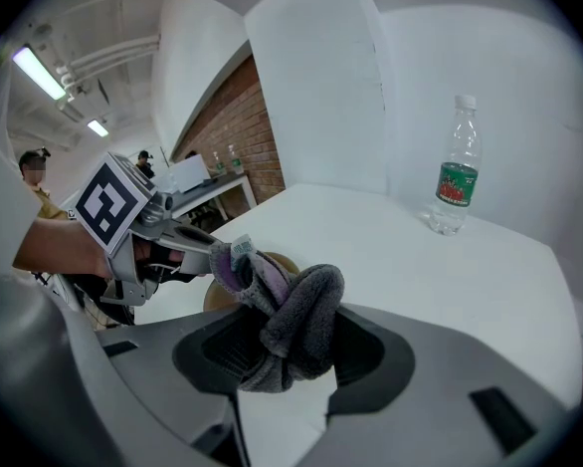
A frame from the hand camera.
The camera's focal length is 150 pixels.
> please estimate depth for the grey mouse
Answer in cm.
Not found.
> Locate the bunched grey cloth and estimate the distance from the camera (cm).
(291,320), 8.2 centimetres
